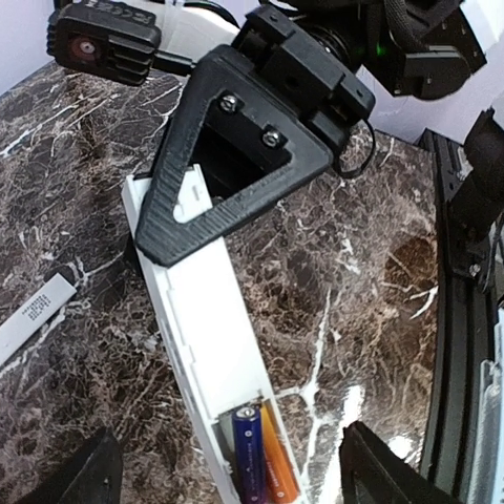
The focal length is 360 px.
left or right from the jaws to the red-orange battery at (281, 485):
right
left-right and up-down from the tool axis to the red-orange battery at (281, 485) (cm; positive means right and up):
[2.0, -4.1]
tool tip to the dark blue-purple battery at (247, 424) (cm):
2.1
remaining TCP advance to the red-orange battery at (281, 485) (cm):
0.8
